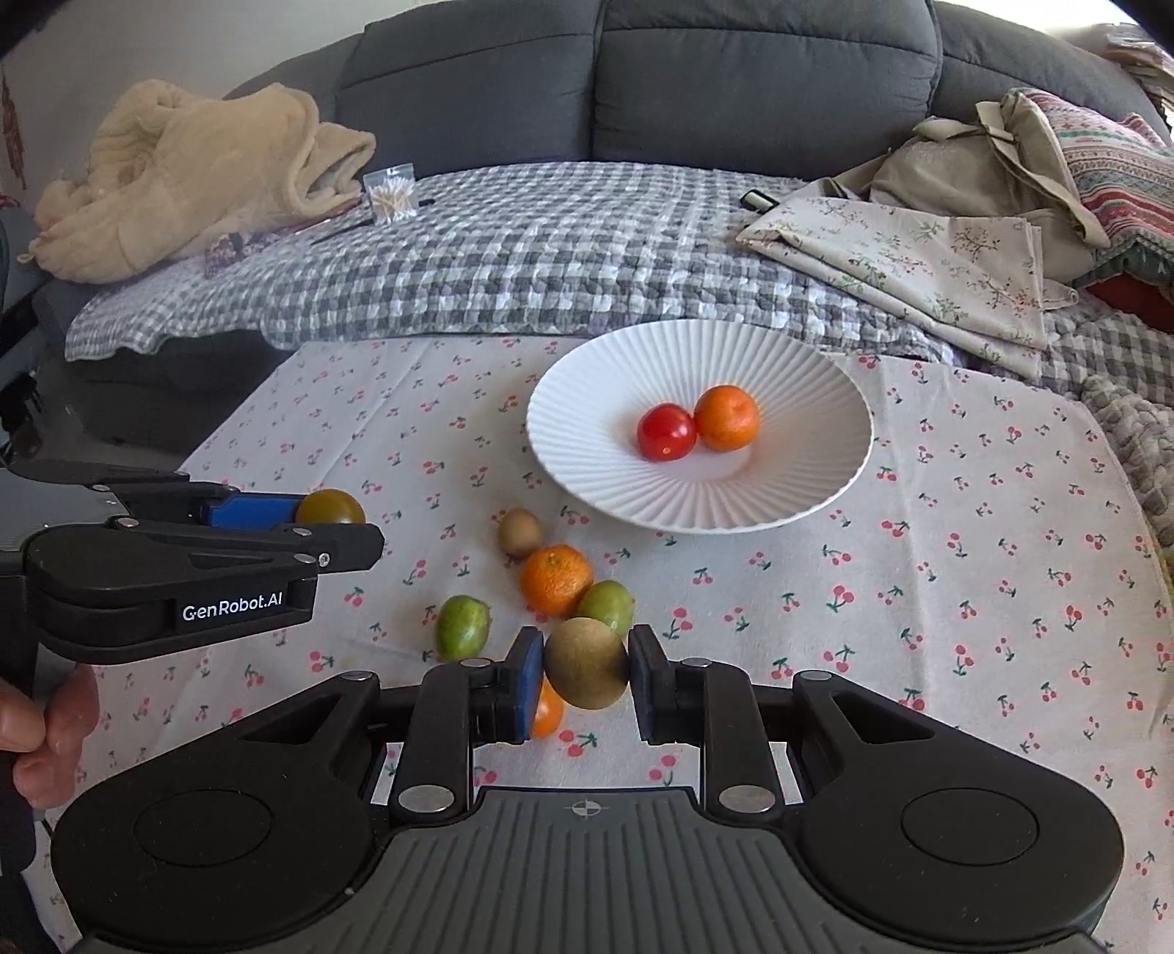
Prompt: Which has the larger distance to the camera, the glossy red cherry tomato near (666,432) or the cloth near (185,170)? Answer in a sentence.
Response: Of the glossy red cherry tomato near (666,432) and the cloth near (185,170), the more distant from the viewpoint is the cloth.

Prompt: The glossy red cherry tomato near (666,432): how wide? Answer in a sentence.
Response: The true width of the glossy red cherry tomato near (666,432) is 3.7 centimetres.

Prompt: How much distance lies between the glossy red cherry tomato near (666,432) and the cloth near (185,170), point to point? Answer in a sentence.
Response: From the glossy red cherry tomato near (666,432) to the cloth near (185,170) it is 122.8 centimetres.

